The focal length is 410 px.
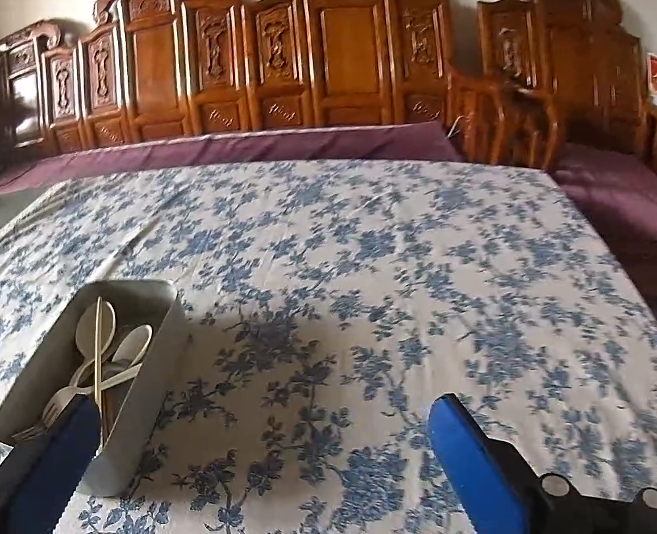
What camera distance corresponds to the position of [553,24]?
1.08 m

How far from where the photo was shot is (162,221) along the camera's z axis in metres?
0.59

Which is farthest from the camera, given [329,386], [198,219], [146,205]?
[146,205]

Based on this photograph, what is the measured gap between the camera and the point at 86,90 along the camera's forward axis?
4.348ft

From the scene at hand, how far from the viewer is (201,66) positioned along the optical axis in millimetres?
1273

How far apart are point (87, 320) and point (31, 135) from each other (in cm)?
164.7

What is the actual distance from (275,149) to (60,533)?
3.578ft

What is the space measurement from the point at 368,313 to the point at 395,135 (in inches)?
36.28

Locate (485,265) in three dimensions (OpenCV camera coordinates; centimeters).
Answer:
(19.3, -0.4, 47.2)

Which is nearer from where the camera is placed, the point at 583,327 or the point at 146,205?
the point at 583,327

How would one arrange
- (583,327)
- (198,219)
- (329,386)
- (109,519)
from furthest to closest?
(198,219)
(583,327)
(329,386)
(109,519)

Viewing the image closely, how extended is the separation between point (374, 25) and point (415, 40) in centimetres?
14.2

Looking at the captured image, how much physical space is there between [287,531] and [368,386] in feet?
0.47

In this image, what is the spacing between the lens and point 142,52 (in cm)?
126.0

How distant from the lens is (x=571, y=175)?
0.90 metres

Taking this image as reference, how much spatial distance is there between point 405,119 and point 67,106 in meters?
1.35

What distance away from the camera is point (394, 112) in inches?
50.62

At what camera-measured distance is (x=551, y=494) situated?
6.8 centimetres

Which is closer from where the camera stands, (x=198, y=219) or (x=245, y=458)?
(x=245, y=458)

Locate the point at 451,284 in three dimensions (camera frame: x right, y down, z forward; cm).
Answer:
(14.0, 1.8, 44.6)

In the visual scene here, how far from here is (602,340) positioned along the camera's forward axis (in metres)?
0.36

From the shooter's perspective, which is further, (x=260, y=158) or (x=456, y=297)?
(x=260, y=158)

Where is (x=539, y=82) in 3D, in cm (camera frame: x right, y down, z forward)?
(75.6, -63.6, 117.1)
